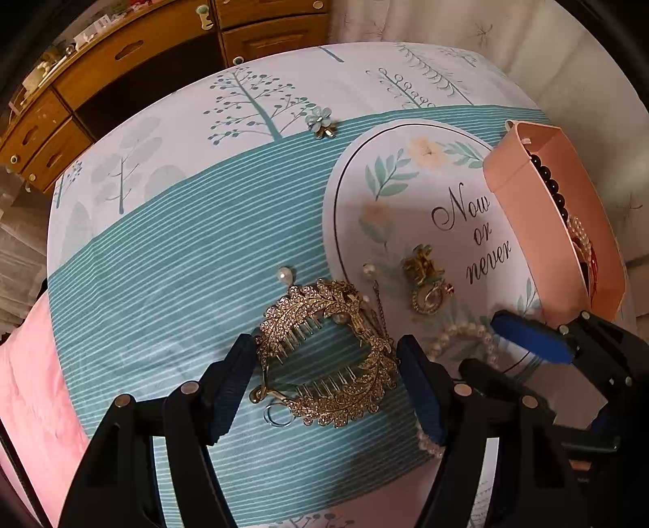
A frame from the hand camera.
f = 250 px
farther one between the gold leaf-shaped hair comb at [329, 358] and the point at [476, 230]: the point at [476, 230]
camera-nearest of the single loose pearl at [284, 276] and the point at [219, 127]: the single loose pearl at [284, 276]
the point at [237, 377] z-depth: 8.9 centimeters
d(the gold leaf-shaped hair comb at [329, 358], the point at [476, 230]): 12.7 centimeters
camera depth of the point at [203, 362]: 11.9 centimeters
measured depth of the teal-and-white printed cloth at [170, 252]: 13.1 centimeters
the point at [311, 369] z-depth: 12.1 centimeters
